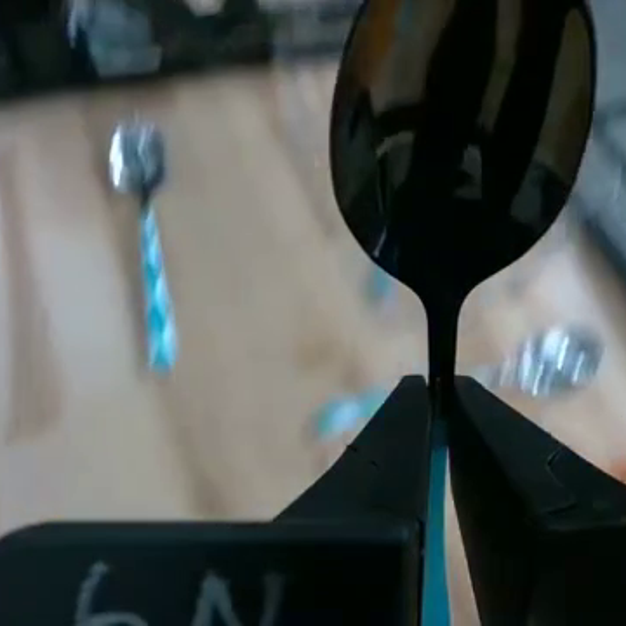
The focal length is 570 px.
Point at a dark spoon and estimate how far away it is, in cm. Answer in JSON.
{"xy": [465, 79], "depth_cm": 8.9}
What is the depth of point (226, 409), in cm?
35.0
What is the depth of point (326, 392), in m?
0.368
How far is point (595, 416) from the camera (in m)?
0.395
